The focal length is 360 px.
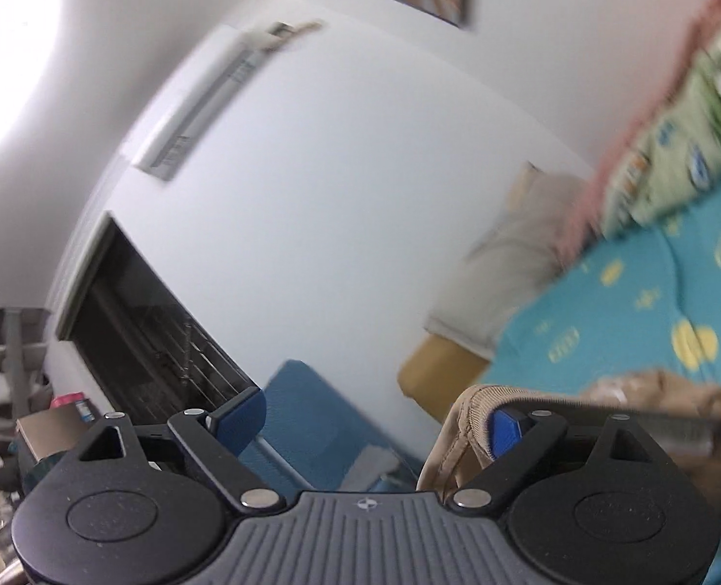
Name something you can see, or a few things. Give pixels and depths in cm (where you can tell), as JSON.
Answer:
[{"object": "tan garment", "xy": [467, 420]}, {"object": "white wall", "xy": [365, 186], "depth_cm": 132.9}, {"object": "dark window", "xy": [146, 327]}, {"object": "air conditioner", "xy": [204, 99], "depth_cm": 140.9}, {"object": "blue folding chair", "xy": [311, 424], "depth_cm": 129.5}]

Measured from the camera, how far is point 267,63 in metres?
1.455

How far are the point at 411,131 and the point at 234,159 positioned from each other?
774mm

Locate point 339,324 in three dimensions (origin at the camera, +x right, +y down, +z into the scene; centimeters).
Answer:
(-7.8, 11.9, 133.6)

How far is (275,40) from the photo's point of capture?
1.450m

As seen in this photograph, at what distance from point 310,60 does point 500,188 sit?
3.380 ft

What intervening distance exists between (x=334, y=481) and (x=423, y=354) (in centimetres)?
60.7

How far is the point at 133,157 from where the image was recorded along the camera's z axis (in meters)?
1.384

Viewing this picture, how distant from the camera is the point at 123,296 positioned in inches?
69.38

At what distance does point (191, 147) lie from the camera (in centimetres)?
151.7

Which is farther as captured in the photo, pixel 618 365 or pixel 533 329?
pixel 533 329

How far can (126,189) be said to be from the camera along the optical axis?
1605 millimetres

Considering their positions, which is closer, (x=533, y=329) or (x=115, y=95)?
(x=533, y=329)

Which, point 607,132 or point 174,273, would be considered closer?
point 607,132

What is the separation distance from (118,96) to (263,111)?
82.7 centimetres

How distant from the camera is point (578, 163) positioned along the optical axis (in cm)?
114.2

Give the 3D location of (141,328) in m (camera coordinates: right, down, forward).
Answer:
(-1.202, 0.188, 1.724)

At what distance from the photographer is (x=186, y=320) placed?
160.0cm
